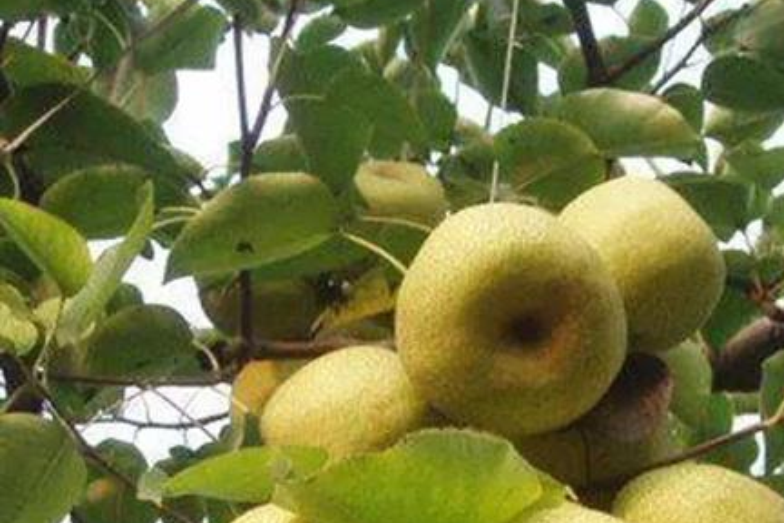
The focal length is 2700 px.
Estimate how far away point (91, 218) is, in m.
0.977
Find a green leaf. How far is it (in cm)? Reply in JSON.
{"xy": [423, 491], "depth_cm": 72.7}
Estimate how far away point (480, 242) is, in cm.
81.9
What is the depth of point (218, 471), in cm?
74.2
